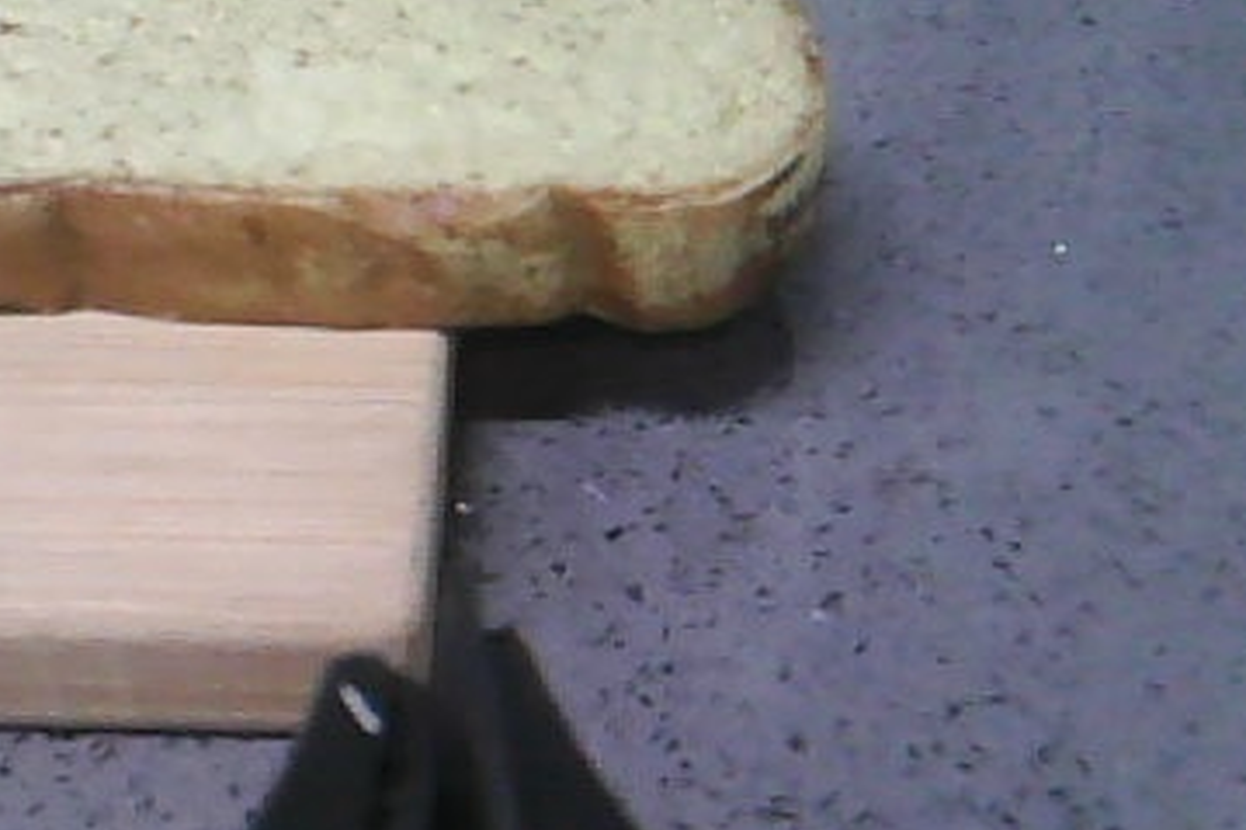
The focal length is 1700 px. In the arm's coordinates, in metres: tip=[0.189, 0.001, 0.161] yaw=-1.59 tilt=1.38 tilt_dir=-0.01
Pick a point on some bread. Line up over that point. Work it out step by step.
Bread: at (338, 112)
Going straight down, the gripper lands: below the picture
Offset right in the picture ~ -0.013 m
Offset up in the picture ~ 0.142 m
Picture right, in the arm's axes = (cos(yaw), sin(yaw)) = (cos(-1.59), sin(-1.59)) = (-0.019, -1.000)
Picture up, in the arm's axes = (-sin(yaw), cos(yaw)) = (1.000, -0.019)
Move = offset right * picture right + offset up * picture up = -0.013 * (-0.019, -1.000) + 0.142 * (1.000, -0.019) = (0.142, 0.010) m
Target = tip + move = (0.189, 0.001) + (0.142, 0.010) = (0.331, 0.011) m
Distance to move = sqrt(0.142**2 + 0.010**2) = 0.142 m
Lined up already (within 0.02 m)? 0.142 >= 0.02, so no
